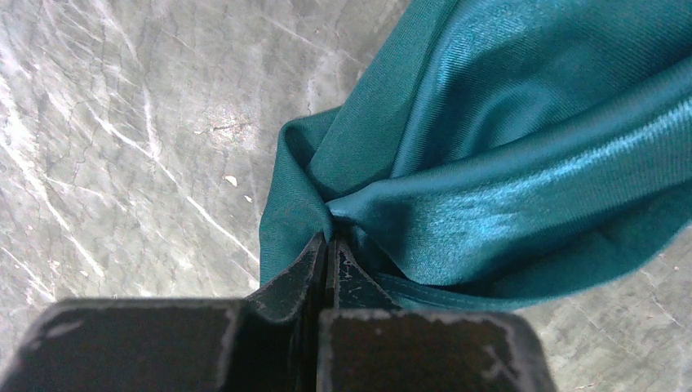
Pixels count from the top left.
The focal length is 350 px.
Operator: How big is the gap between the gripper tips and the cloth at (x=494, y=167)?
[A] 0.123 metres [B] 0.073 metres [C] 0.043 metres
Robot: [B]
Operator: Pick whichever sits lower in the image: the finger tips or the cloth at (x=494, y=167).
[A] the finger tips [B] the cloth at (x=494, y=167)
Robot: [A]
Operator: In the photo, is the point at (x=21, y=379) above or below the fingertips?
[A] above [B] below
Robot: [B]
